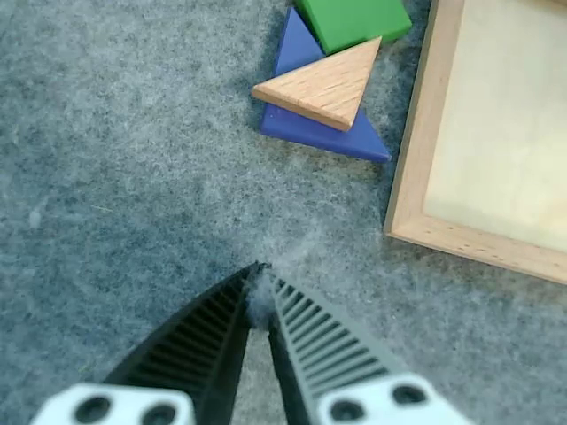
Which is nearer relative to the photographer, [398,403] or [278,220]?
[398,403]

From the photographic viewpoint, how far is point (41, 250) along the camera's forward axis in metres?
0.13

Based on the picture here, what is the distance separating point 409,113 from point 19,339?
15.3cm

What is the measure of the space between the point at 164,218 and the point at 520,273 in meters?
0.13

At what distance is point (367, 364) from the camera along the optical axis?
0.08m

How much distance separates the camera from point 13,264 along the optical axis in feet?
0.43

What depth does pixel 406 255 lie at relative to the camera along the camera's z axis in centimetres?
14.4

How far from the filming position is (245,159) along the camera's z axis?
0.472ft

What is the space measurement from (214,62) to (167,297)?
0.09 meters

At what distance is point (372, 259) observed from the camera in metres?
0.14

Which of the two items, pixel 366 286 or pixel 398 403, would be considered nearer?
pixel 398 403

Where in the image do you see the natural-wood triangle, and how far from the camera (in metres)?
(322, 83), 0.132 metres

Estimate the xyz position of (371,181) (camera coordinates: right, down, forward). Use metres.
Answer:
(0.033, -0.012, 0.147)

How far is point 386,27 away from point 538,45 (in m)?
0.07

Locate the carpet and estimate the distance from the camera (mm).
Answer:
[134, 177], 140 mm

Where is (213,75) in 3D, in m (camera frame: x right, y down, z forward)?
(-0.026, -0.050, 0.147)

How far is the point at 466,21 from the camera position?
0.16 m

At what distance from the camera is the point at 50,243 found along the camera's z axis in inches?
5.27

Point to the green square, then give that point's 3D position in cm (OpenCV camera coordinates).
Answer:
[353,20], at (2.6, -7.0, 14.5)

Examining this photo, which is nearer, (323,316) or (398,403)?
(398,403)
